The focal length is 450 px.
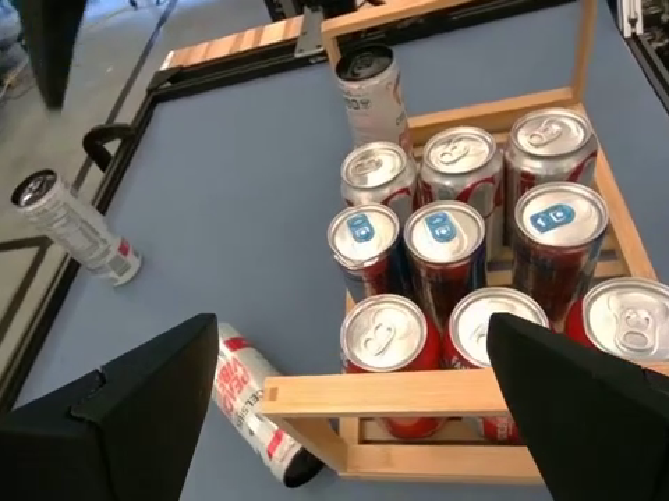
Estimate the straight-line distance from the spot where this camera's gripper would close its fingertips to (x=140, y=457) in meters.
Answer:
0.056

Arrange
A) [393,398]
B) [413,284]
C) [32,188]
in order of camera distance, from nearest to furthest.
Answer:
[393,398] < [413,284] < [32,188]

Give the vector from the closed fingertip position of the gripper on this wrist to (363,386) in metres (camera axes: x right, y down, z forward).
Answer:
(0.010, 0.049, 0.118)

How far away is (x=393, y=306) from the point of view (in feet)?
0.925

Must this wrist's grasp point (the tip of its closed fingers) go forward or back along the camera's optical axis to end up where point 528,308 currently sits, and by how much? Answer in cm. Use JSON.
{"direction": "forward", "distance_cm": 15.0}

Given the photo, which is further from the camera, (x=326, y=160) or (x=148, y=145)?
(x=148, y=145)

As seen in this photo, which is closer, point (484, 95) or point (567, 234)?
point (567, 234)

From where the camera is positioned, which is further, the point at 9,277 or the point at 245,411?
the point at 9,277

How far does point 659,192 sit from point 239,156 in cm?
51.4

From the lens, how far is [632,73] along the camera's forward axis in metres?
0.559

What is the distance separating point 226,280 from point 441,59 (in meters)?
0.457

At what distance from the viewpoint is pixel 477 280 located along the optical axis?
300mm

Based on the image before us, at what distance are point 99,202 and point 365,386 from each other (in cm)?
60.6

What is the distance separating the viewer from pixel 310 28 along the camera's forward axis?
32.58 inches

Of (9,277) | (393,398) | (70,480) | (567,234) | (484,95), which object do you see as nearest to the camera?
(70,480)

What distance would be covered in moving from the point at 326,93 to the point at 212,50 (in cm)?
35.5

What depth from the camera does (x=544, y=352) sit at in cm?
8.5

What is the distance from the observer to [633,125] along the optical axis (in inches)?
19.94

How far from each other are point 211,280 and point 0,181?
115.10 inches

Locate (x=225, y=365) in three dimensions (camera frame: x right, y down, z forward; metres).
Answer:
(-0.092, 0.096, 0.373)

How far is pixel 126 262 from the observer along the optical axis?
1.788 feet

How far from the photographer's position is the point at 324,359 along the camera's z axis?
42.6cm

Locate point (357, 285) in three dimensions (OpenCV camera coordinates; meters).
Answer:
(0.016, 0.025, 0.322)

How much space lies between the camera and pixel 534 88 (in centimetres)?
58.2

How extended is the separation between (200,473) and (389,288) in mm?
245

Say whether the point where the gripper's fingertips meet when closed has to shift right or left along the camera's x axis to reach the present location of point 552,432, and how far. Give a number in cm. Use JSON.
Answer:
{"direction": "right", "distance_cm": 3.6}

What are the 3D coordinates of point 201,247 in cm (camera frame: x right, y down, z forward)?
(-17.1, -0.4, 57.1)
